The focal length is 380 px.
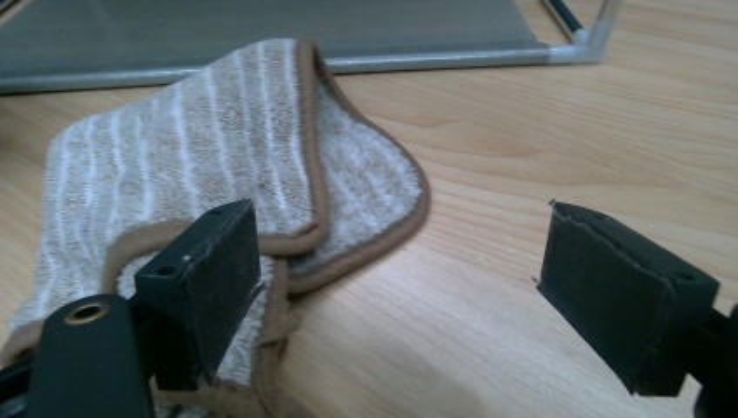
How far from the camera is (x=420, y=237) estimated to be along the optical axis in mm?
169

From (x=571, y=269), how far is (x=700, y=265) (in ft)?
0.381

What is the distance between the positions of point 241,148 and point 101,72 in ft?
0.558

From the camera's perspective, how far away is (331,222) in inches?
6.87

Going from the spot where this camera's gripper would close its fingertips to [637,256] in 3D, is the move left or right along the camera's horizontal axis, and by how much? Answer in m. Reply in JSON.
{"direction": "right", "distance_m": 0.040}

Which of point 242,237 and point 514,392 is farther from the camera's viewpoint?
point 514,392

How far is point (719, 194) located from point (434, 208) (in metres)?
0.134

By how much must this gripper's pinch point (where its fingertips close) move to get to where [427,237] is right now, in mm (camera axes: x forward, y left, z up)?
(56, -17, -6)

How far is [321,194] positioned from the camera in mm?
168

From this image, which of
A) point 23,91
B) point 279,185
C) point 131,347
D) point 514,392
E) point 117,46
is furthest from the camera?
point 117,46

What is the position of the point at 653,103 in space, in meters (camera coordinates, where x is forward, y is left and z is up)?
(0.219, -0.167, 0.062)

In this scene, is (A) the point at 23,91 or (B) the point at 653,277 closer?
(B) the point at 653,277

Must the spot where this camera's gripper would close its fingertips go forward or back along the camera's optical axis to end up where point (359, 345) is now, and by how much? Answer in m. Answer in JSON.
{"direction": "forward", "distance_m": 0.028}

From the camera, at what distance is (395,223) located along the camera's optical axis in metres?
0.172

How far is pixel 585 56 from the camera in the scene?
9.70 inches

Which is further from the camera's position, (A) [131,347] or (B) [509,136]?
(B) [509,136]

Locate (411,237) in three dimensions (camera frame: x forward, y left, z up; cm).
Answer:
(16.9, -1.9, -1.3)

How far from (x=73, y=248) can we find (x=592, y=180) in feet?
0.782

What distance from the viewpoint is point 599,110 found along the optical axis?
217 millimetres

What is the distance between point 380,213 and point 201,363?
0.117 metres

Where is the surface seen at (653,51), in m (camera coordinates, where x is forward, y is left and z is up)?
(0.254, -0.193, 0.107)

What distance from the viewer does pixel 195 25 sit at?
305 millimetres

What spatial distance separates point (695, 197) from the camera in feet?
0.576

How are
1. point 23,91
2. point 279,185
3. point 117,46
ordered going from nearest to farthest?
point 279,185, point 23,91, point 117,46

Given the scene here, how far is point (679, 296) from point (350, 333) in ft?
0.346

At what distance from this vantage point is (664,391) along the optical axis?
6.7cm

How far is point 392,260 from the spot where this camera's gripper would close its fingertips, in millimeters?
52
